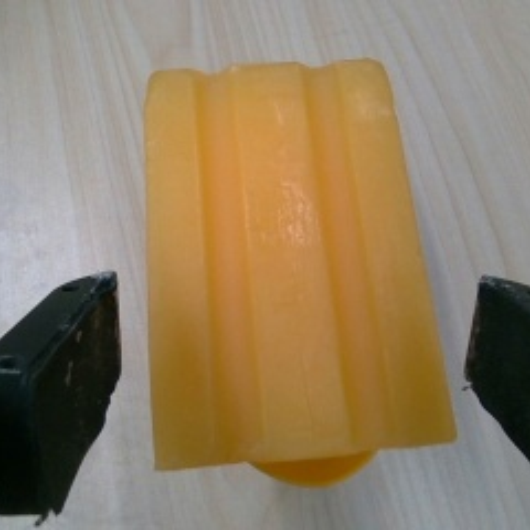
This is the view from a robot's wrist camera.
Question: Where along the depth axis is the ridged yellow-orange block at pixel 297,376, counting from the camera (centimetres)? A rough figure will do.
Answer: 12 cm.

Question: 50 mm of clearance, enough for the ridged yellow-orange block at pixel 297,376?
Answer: No.

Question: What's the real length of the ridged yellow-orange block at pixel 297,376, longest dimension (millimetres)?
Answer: 119 mm.

